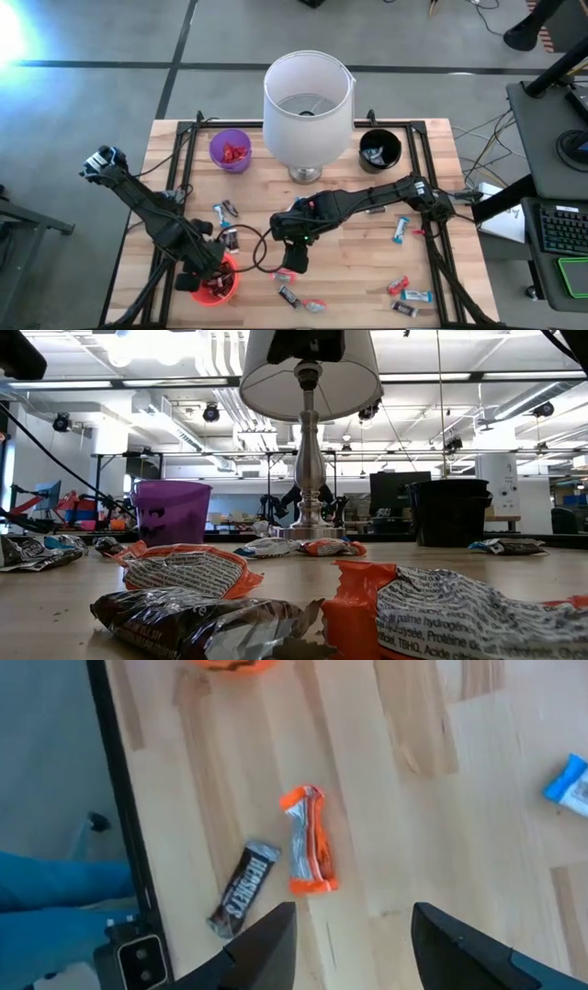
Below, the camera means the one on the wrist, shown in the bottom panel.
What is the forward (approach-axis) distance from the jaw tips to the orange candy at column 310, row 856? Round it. 6 inches
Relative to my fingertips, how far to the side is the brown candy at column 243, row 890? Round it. left 3 inches
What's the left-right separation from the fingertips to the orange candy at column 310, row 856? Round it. left 1 inch
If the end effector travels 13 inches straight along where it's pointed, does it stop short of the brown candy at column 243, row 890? no
